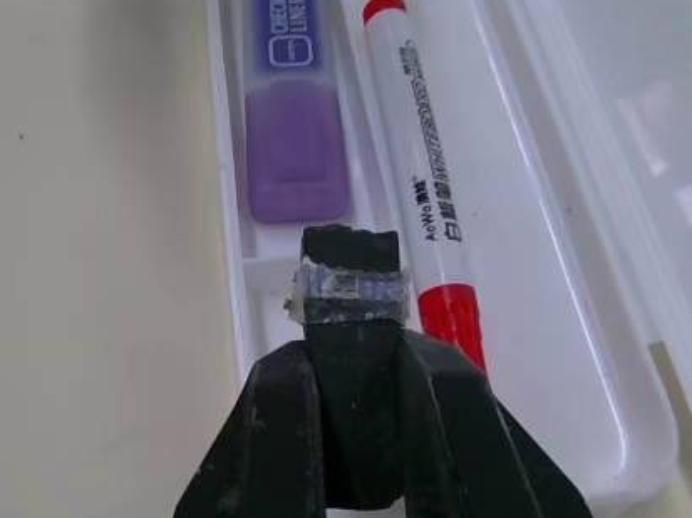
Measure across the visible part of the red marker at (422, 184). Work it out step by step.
True span ~ 1.2 cm
Edges: (400, 189), (447, 179)
Span in the image = sqrt((447 - 400)**2 + (189 - 179)**2) = 48 px
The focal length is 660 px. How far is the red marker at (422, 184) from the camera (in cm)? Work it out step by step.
Distance from the camera = focal length * true span / span in the image = 660 * 1.2 / 48 = 16.5 cm
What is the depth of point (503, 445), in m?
0.07
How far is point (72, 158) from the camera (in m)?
0.19
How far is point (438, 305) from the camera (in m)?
0.15
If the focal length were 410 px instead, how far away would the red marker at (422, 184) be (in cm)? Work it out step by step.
Distance from the camera = focal length * true span / span in the image = 410 * 1.2 / 48 = 10.2 cm
